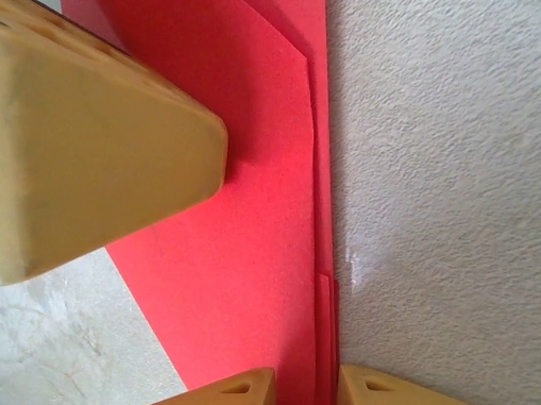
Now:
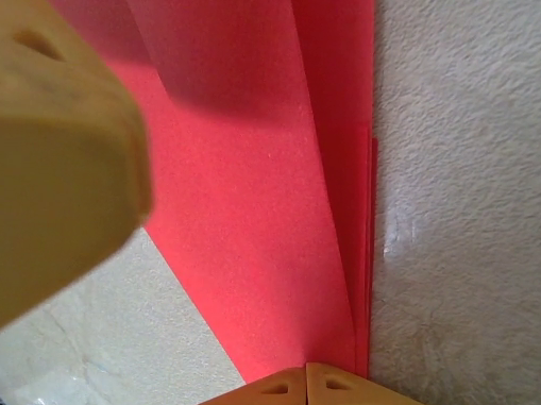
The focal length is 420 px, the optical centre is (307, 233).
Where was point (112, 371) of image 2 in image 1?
out of view
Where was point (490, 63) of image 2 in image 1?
[425, 258]
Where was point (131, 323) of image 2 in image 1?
[146, 398]
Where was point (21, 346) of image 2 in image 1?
[40, 402]
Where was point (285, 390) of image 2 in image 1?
on the gripper
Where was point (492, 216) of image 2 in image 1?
[432, 364]
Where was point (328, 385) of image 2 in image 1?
on the gripper
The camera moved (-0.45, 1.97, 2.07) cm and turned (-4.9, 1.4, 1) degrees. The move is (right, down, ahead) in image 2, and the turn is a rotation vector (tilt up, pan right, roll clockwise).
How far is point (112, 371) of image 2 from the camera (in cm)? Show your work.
Same point in image 1: out of view, so can't triangulate
Depth by eye ≈ 16.3 cm
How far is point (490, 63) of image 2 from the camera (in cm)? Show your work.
Same point in image 1: (425, 258)
Lens distortion: small
Without the rotation = (425, 258) rotated by (4.9, -1.4, -1) degrees = (414, 220)
Disparity in y = 220 - 63 = 157 px
Pixels from centre = 220 - 233 = -13 px
Depth = (focal length * move down - pixels from centre * move ahead) / disparity = (420 * 1.97 - (-13) * 2.07) / 157 = (827.4 - (-26.91)) / 157 = 854.31 / 157 = 5.4 cm
